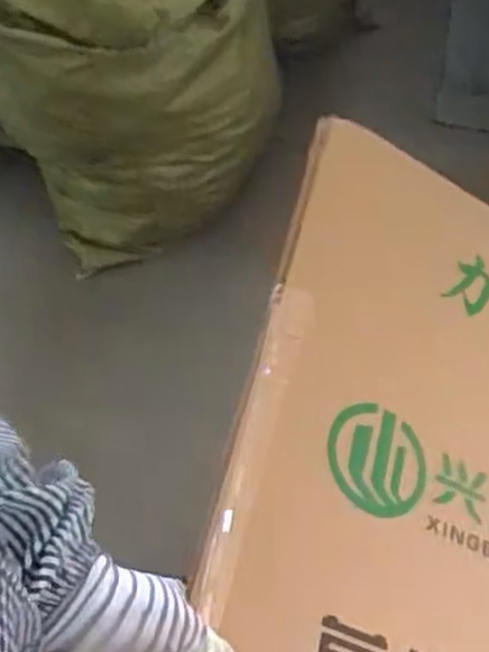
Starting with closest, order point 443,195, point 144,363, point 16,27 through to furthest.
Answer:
point 443,195 < point 16,27 < point 144,363

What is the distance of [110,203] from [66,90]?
0.33 meters

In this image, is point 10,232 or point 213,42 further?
point 10,232

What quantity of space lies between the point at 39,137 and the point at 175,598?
124.8cm

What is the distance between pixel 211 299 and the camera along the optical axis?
1905 mm

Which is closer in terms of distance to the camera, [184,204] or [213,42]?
[213,42]

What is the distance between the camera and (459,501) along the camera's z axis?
684mm

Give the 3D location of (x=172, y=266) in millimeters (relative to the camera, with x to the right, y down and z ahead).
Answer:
(-165, -136, 1908)

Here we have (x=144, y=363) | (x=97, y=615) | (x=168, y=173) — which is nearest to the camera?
(x=97, y=615)

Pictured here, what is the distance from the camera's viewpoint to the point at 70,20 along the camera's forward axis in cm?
148.9

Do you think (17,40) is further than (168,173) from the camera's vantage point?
No

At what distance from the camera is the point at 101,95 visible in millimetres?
1487

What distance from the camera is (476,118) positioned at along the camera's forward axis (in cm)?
221.9

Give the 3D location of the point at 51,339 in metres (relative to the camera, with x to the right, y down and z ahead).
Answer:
(-0.443, 0.030, 1.924)

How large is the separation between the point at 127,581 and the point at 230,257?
1.41 metres

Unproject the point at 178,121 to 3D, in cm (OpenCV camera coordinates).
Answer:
(-12.4, -38.5, 156.9)

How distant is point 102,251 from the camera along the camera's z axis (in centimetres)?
189.7

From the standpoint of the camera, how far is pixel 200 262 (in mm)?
1906

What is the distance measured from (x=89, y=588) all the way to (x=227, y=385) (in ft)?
4.64

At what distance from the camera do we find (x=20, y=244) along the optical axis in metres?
1.94

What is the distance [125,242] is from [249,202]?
29.4 centimetres

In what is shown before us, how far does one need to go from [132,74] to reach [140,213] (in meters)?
0.41

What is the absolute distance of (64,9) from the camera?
1.48 meters
